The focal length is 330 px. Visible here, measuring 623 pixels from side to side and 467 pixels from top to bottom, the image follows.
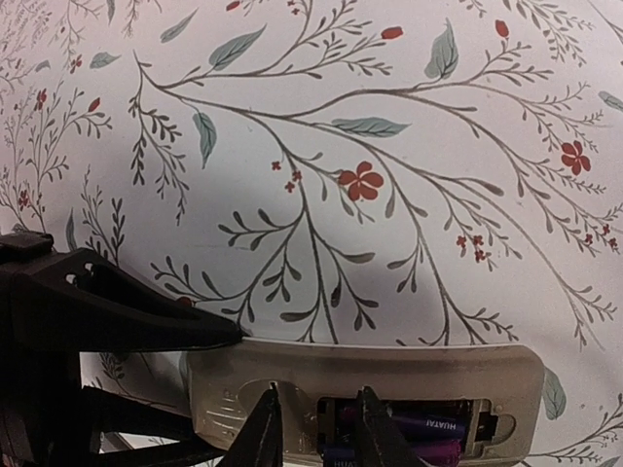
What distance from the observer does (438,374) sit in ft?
0.30

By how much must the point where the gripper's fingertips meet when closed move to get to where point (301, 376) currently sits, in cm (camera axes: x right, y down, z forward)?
(-0.5, -0.6, 0.6)

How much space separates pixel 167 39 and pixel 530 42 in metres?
0.18

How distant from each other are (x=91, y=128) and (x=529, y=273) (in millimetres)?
229

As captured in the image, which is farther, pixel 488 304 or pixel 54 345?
pixel 488 304

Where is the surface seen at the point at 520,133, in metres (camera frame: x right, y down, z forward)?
(0.079, -0.037, 0.106)

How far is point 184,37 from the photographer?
0.15 metres

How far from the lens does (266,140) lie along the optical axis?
0.13 metres

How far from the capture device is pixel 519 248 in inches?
4.14

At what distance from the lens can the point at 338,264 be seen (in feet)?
0.40

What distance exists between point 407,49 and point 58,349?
0.17 meters

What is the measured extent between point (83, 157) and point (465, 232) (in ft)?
0.66

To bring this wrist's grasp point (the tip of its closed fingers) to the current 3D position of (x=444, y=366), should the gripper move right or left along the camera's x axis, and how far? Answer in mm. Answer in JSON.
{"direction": "right", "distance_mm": 40}

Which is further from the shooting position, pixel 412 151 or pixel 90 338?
pixel 412 151

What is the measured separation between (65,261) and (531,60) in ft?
0.66

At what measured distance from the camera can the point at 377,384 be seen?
9.4 cm

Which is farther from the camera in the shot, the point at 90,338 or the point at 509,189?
the point at 509,189

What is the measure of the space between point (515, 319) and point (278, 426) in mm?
90

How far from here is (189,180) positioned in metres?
0.14

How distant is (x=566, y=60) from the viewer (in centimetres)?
10.1

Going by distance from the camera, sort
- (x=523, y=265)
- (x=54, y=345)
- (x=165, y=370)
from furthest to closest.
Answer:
(x=165, y=370), (x=523, y=265), (x=54, y=345)

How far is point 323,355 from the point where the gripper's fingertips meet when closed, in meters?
0.01

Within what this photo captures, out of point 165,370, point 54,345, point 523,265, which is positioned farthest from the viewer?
point 165,370

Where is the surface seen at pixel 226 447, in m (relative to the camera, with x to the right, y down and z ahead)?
(-0.034, 0.084, 0.108)

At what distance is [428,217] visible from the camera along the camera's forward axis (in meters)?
0.11

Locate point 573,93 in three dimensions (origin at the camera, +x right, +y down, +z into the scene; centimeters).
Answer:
(10.8, -5.7, 10.0)

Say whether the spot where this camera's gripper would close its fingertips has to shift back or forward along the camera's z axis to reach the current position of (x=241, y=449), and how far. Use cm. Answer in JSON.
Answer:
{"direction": "back", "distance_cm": 3.2}
